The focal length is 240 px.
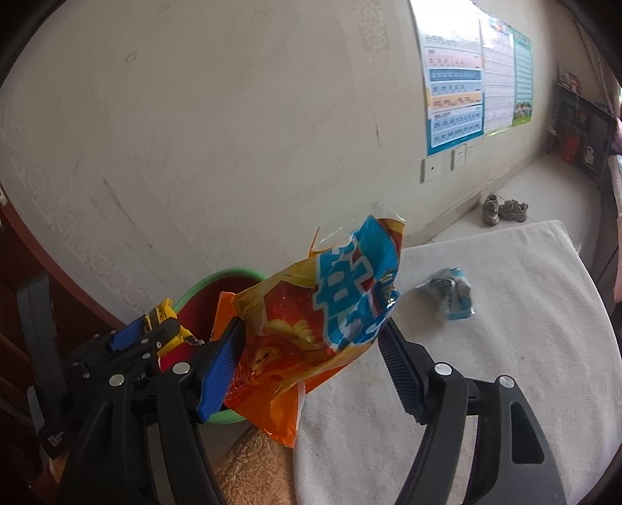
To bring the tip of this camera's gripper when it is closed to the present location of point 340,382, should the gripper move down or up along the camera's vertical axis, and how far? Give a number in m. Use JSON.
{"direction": "down", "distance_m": 0.106}

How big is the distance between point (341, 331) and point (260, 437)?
25.3 cm

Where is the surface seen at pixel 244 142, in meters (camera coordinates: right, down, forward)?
(-0.128, -0.228, 0.405)

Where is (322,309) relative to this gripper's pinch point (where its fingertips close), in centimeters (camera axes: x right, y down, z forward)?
(0.3, -1.8, -3.6)

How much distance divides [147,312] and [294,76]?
668 millimetres

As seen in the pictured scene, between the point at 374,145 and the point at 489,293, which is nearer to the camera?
the point at 489,293

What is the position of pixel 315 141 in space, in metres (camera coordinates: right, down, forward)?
(0.009, -0.258, 0.466)

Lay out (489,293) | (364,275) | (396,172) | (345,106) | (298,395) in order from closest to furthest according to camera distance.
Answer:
(364,275)
(298,395)
(489,293)
(345,106)
(396,172)

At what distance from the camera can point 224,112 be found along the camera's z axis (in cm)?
34.9

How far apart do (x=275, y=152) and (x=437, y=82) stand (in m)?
0.52

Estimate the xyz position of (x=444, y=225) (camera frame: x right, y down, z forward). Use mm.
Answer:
(577, -156, 915)

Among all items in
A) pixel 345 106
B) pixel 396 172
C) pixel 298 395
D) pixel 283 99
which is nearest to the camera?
pixel 298 395

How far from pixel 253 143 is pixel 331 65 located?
23.6cm

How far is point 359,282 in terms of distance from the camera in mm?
88

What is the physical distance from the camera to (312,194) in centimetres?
55.3

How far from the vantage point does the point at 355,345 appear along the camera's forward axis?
0.09 meters

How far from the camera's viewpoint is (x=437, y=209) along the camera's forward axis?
2.723 ft

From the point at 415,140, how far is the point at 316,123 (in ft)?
1.06

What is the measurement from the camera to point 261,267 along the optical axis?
0.62 meters

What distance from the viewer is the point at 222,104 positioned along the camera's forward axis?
337 mm

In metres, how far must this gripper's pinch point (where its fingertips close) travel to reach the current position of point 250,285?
0.26

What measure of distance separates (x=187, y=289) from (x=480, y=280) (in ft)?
2.06

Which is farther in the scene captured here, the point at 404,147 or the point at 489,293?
the point at 404,147

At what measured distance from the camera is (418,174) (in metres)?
0.67

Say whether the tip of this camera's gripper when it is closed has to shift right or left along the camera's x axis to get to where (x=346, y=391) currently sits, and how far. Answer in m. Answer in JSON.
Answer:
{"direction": "right", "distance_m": 0.040}

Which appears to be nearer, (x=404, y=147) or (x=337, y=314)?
(x=337, y=314)

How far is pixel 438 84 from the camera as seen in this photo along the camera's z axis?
472 mm
